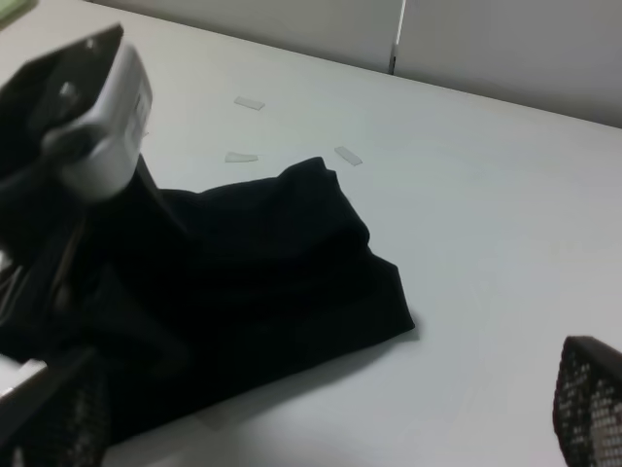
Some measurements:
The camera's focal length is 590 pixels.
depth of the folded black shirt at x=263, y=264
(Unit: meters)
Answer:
I'd estimate 0.442 m.
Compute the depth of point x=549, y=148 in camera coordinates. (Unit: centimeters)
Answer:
Estimated at 61.0 cm.
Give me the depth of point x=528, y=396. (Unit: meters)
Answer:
Its depth is about 0.417 m.
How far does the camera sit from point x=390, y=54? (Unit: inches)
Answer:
It's about 26.8 in away.
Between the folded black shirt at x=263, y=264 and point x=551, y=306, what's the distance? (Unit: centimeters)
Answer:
Around 22.9 cm.
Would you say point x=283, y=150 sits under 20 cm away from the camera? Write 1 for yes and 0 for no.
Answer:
0
